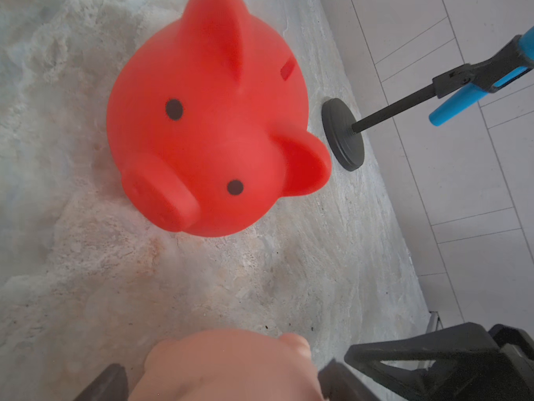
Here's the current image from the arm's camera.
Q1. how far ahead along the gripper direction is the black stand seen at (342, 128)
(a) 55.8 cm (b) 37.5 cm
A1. (b) 37.5 cm

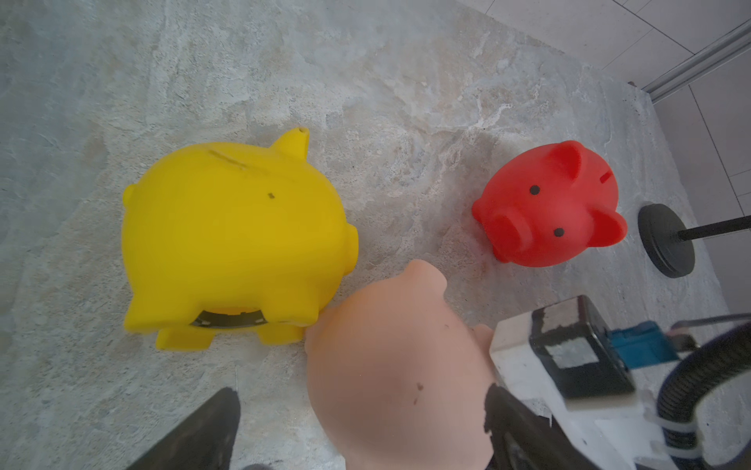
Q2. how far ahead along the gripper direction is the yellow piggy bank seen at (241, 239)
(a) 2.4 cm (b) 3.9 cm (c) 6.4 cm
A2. (b) 3.9 cm

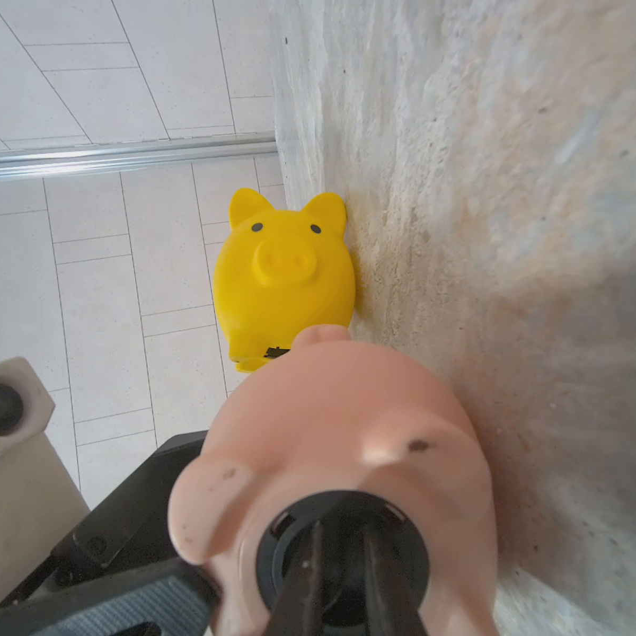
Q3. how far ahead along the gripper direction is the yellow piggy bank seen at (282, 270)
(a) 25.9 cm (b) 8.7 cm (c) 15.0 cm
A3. (c) 15.0 cm

